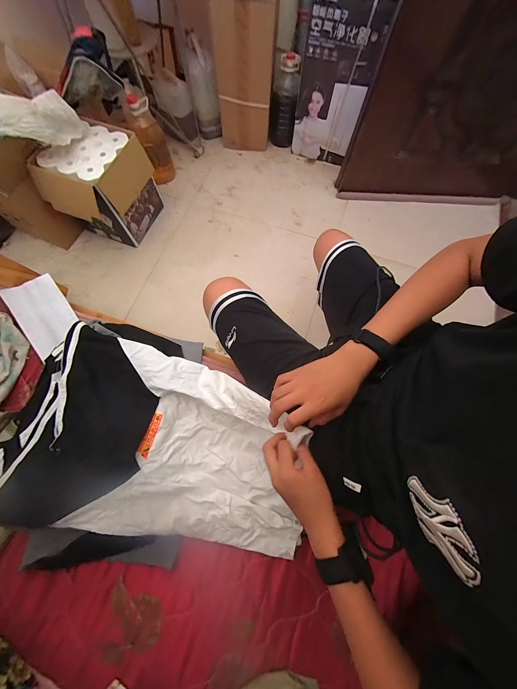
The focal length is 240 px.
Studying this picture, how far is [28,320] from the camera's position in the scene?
0.585 metres

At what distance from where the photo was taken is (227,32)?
1.050 m

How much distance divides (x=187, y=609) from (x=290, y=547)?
22.6 cm

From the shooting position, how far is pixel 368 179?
1262mm

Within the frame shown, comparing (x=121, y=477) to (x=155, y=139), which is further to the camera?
(x=155, y=139)

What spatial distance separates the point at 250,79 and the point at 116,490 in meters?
1.839

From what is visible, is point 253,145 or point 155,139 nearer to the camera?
point 155,139

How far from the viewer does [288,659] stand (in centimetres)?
42.9

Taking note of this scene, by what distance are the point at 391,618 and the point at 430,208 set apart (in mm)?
1697

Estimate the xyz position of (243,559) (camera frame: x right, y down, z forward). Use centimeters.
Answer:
(-3.0, 42.5, 46.6)

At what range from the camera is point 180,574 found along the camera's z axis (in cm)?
46.1

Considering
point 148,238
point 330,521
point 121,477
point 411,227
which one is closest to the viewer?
point 330,521

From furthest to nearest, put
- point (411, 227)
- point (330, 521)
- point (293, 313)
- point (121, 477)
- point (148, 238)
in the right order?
point (411, 227) > point (148, 238) > point (293, 313) > point (121, 477) > point (330, 521)

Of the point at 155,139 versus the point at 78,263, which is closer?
the point at 78,263

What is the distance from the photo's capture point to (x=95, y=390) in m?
0.460

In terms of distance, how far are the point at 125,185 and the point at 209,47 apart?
0.990 metres

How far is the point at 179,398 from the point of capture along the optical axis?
1.699 feet

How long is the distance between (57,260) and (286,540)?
4.474 feet

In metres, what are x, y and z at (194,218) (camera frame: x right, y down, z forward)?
(-0.329, -0.653, 1.219)

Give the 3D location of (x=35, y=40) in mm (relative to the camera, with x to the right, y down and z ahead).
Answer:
(-934, -1272, 985)

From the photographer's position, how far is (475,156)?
1.184m

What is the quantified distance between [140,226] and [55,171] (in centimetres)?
33.1

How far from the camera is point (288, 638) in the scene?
43.5 centimetres
